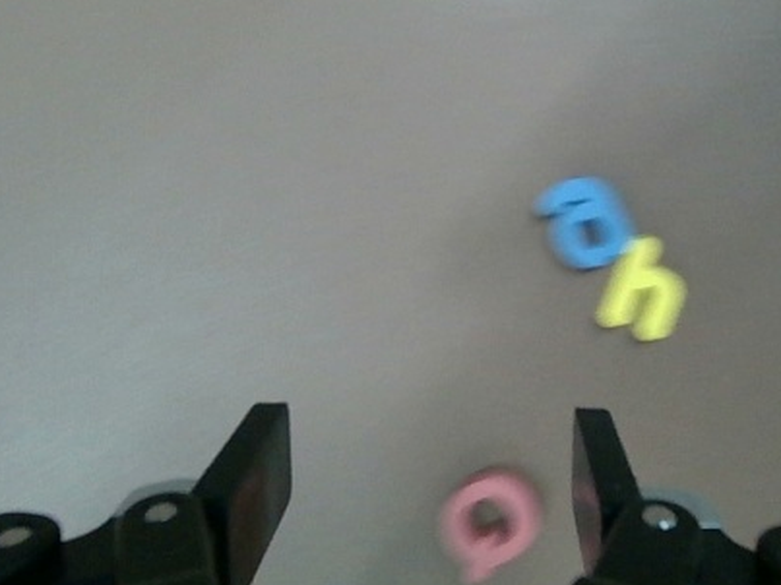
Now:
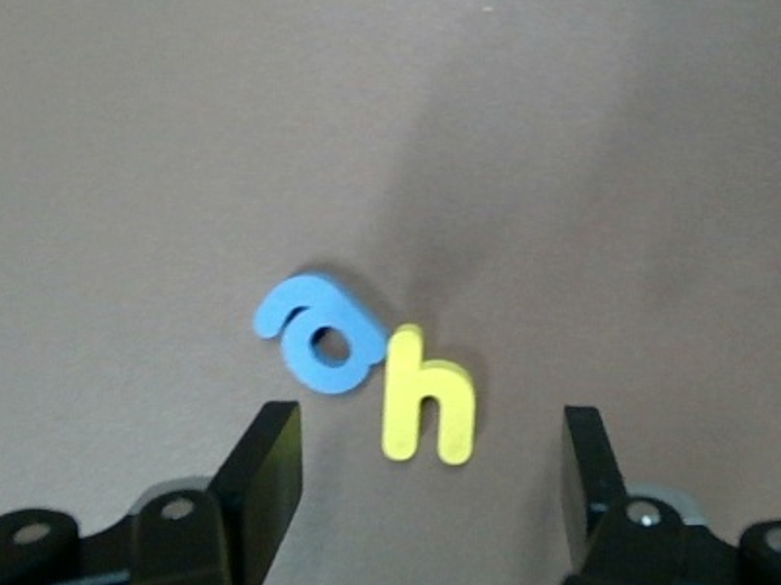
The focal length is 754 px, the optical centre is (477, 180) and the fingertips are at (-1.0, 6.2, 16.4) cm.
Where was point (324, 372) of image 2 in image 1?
[578, 251]
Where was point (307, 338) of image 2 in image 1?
[573, 224]
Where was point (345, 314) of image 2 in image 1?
[614, 212]
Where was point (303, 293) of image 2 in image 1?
[582, 191]
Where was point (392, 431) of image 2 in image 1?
[606, 307]
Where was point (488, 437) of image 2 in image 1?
[682, 327]
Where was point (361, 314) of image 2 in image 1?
[625, 214]
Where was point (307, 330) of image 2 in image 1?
[576, 218]
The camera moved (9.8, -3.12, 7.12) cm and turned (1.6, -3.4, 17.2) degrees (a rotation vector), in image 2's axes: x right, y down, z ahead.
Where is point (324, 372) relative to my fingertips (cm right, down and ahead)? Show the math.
Same point in image 1: (578, 251)
Lens distortion: small
Corrected for the turn = (578, 251) rotated by (-1.6, 3.4, -17.2) degrees = (644, 233)
Shift in x = 644 − 324 = 320 px
Pixels from centre = 644 − 477 = 167 px
Depth = (focal length × move right − pixels from centre × move ahead) / shift = (754 × 9.8 − 167 × 7.12) / 320 = (7389.2 − 1189.04) / 320 = 6200.16 / 320 = 19.4 cm
Right of the camera = (x − centre x) × depth / focal length = (324 − 477) × 19.4 / 754 = -3.9 cm
Down from the camera = (y − centre y) × depth / focal length = (372 − 180) × 19.4 / 754 = 4.9 cm
From the fingertips = (right, down, depth) − fingertips = (-3.9, 4.9, 19.4) − (-1.0, 6.2, 16.4) = (-2.9, -1.3, 3.0) cm
Between the fingers? no
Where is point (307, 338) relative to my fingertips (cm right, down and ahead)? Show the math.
Same point in image 1: (573, 224)
Lens distortion: small
Corrected for the turn = (573, 224) rotated by (-1.6, 3.4, -17.2) degrees = (630, 208)
Shift in x = 630 − 307 = 323 px
Pixels from centre = 630 − 477 = 153 px
Depth = (focal length × move right − pixels from centre × move ahead) / shift = (754 × 9.8 − 153 × 7.12) / 323 = (7389.2 − 1089.36) / 323 = 6299.84 / 323 = 19.5 cm
Right of the camera = (x − centre x) × depth / focal length = (307 − 477) × 19.5 / 754 = -4.4 cm
Down from the camera = (y − centre y) × depth / focal length = (338 − 180) × 19.5 / 754 = 4.1 cm
From the fingertips = (right, down, depth) − fingertips = (-4.4, 4.1, 19.5) − (-1.0, 6.2, 16.4) = (-3.4, -2.1, 3.1) cm
Between the fingers? no
